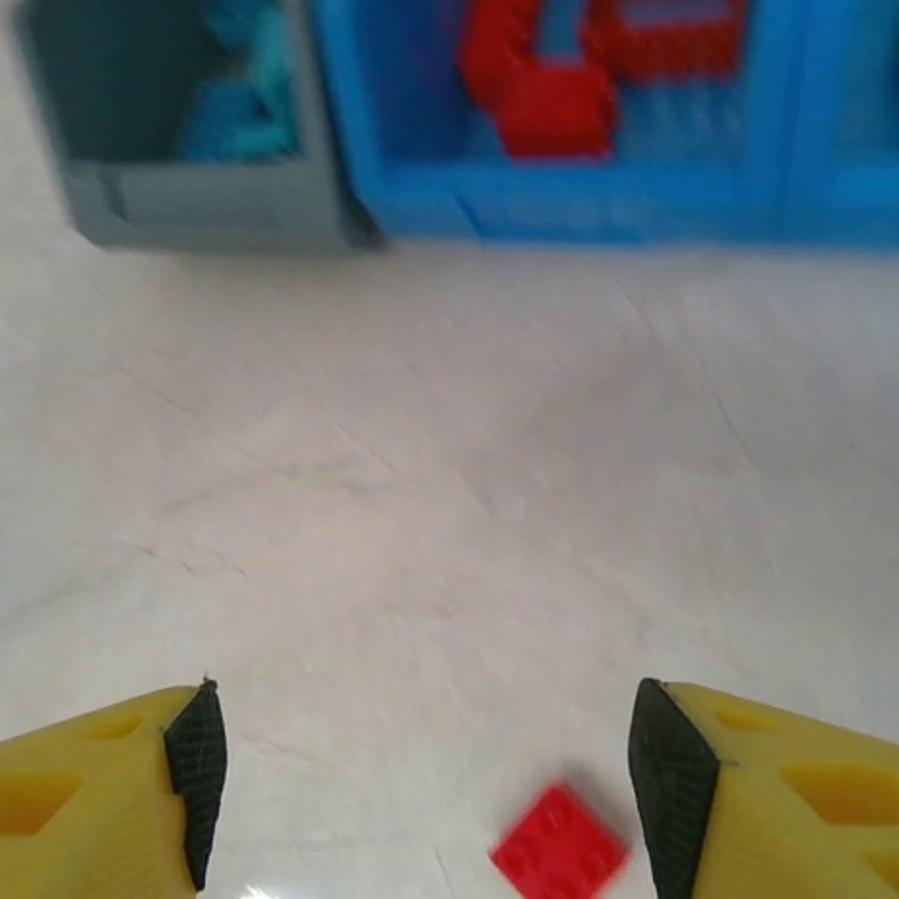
Are the jaws located left of the blue bin at pixel 696,167 in this frame? -> Yes.
To widen the gripper's gap from the grey bin at pixel 119,47, is a move to the left or to the right needed? -> Right.
gripper needs to close in on the grey bin at pixel 119,47 — up or down in the frame? -> Up.
To move away from the blue bin at pixel 696,167, should the gripper go up or down in the image? -> Down.
